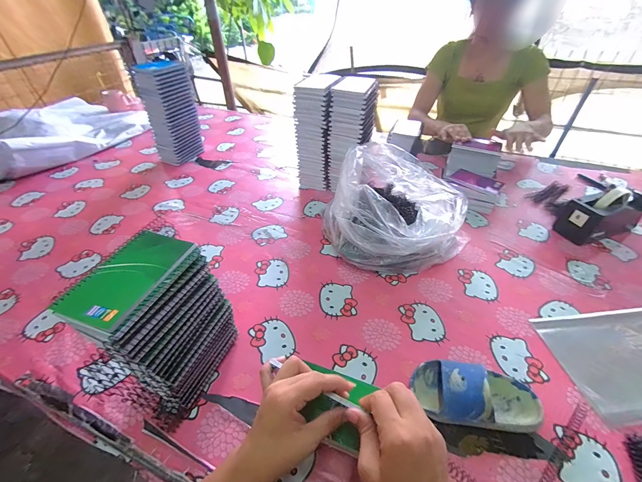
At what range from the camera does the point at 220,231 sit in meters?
0.727

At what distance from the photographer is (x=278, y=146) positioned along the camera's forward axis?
1115 millimetres

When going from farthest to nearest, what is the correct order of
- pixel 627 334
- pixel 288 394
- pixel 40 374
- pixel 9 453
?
pixel 9 453 > pixel 627 334 > pixel 40 374 > pixel 288 394

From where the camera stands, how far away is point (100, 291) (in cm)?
30.2

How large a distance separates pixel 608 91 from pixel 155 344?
2.002 metres

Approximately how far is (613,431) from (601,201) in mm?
507

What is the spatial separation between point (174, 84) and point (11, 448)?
4.724 feet

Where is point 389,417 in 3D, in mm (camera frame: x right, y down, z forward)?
(61, 155, 249)

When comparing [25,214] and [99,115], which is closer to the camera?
[25,214]

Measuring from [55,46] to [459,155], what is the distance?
2258mm

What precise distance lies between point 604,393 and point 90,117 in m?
1.944

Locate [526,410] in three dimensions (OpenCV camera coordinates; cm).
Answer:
(29.4, 24.2, 40.5)

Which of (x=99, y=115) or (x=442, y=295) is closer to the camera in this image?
(x=442, y=295)

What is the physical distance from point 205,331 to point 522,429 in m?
0.460

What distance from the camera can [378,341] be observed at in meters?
0.499

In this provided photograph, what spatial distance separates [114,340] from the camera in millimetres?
273

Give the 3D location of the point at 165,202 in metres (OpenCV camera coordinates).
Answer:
(-0.449, -0.112, 0.820)

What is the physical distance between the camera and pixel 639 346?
1.609 feet

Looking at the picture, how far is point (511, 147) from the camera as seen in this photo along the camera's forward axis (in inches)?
32.28

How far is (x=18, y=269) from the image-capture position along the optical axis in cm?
63.0

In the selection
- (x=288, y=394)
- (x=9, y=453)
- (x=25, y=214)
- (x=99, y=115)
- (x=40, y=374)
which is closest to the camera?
(x=288, y=394)

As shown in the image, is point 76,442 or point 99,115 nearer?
point 76,442

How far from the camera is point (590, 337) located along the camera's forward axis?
50.6cm
